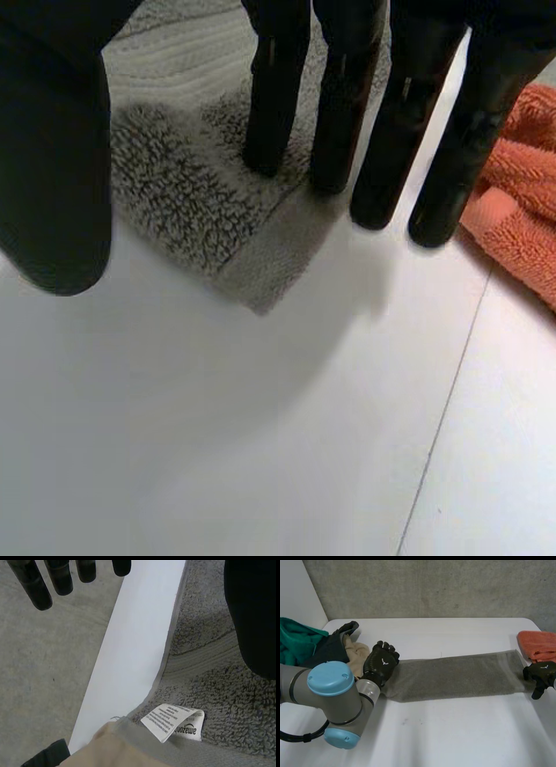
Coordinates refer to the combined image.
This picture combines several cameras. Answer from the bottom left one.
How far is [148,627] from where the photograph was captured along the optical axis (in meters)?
0.393

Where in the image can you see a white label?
(173, 722)

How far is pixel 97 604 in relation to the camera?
65.6 centimetres

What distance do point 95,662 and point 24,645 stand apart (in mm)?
201

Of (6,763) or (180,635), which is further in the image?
(6,763)

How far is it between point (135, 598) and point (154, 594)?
0.318ft

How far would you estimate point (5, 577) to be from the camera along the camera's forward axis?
0.546m

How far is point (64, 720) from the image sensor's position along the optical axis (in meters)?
0.629

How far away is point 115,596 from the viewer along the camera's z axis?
67.9cm

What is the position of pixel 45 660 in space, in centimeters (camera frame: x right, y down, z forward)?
(-25.8, -0.9, 59.8)

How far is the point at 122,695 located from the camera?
0.398 m

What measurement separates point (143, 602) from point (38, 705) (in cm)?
40.2

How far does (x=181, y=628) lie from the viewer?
29.0cm

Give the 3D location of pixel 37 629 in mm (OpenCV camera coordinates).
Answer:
(-276, -93, 586)

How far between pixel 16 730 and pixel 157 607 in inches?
19.43

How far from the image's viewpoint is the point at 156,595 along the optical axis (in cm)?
40.8

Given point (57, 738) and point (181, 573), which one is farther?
point (57, 738)

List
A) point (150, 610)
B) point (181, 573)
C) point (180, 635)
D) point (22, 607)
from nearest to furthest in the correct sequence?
point (180, 635)
point (181, 573)
point (150, 610)
point (22, 607)

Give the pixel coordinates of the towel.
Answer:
(227,705)
